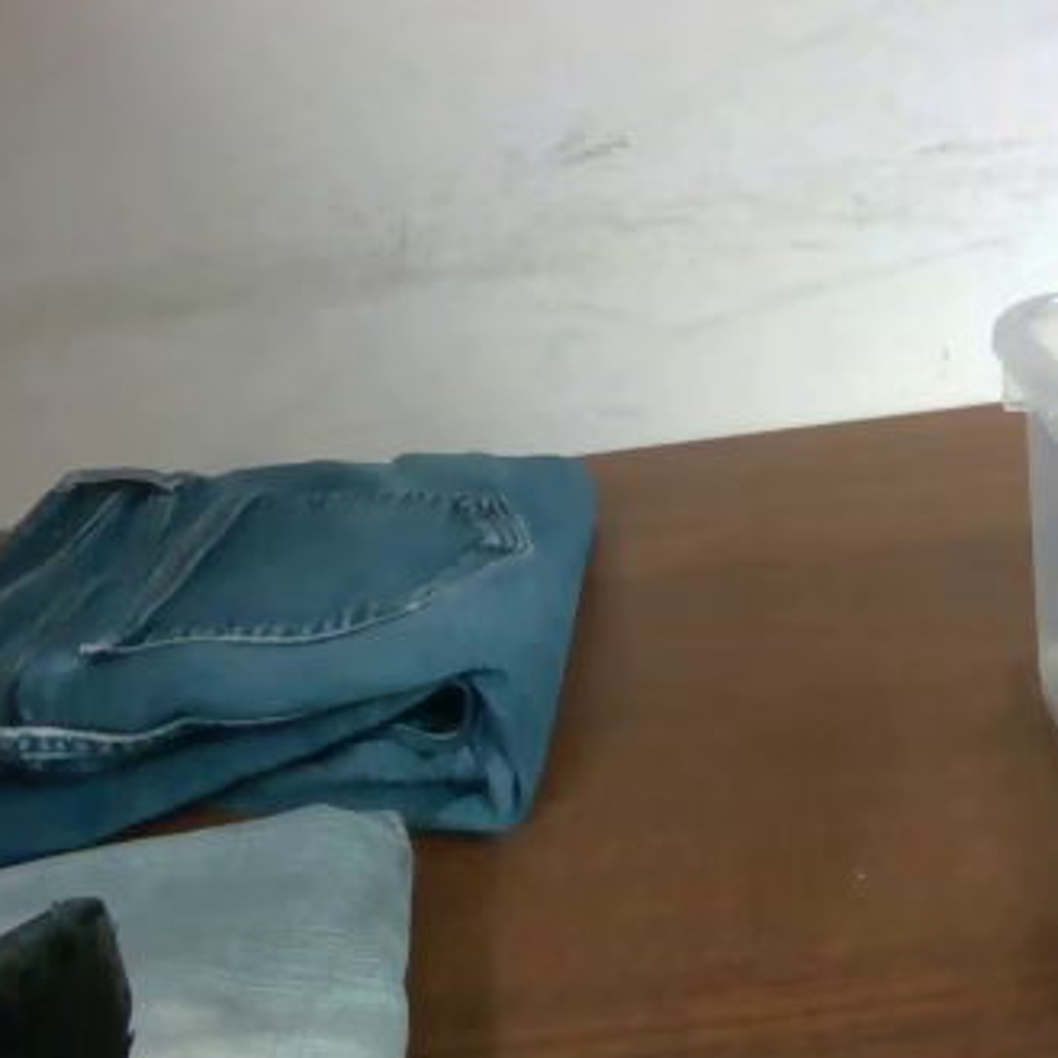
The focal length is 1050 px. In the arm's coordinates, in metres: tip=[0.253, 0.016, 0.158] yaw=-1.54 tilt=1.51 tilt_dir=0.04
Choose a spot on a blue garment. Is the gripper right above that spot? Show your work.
Blue garment: at (255, 641)
Where the gripper would land: below the image
Gap right in the image ~ -0.153 m
Gap up in the image ~ 0.247 m
Image right, in the arm's axes = (cos(yaw), sin(yaw)) = (cos(-1.54), sin(-1.54)) = (0.031, -1.000)
Image up, in the arm's axes = (-sin(yaw), cos(yaw)) = (1.000, 0.031)
Move = gap right * image right + gap up * image up = -0.153 * (0.031, -1.000) + 0.247 * (1.000, 0.031) = (0.242, 0.161) m
New position = tip + move = (0.253, 0.016) + (0.242, 0.161) = (0.495, 0.177) m
Length of the move = sqrt(0.242**2 + 0.161**2) = 0.291 m
Lined up (within 0.02 m)? 0.291 >= 0.02, so no
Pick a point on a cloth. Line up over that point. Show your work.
Cloth: at (255, 905)
Where the gripper would land: below the image
Gap right in the image ~ -0.121 m
Gap up in the image ~ 0.134 m
Image right, in the arm's axes = (cos(yaw), sin(yaw)) = (cos(-1.54), sin(-1.54)) = (0.031, -1.000)
Image up, in the arm's axes = (-sin(yaw), cos(yaw)) = (1.000, 0.031)
Move = gap right * image right + gap up * image up = -0.121 * (0.031, -1.000) + 0.134 * (1.000, 0.031) = (0.130, 0.125) m
New position = tip + move = (0.253, 0.016) + (0.130, 0.125) = (0.383, 0.141) m
Length of the move = sqrt(0.130**2 + 0.125**2) = 0.180 m
Lined up already (within 0.02 m)? 0.180 >= 0.02, so no
